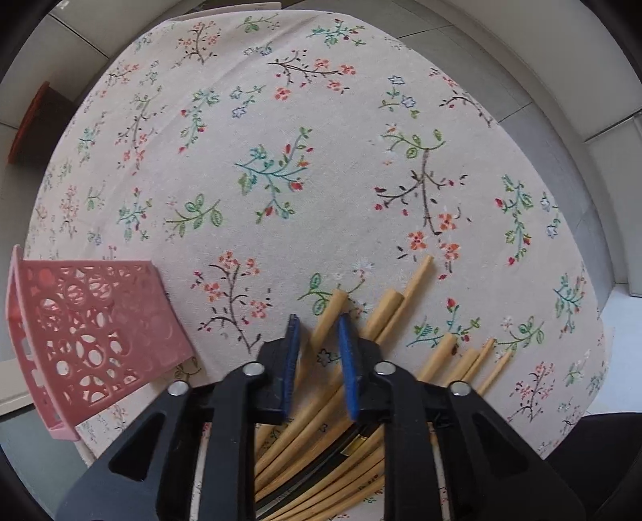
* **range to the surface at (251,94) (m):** 0.13
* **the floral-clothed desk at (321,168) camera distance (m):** 0.13
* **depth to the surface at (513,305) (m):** 0.12
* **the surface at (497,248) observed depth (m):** 0.12
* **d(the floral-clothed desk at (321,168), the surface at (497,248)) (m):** 0.11
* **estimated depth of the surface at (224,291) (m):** 0.13
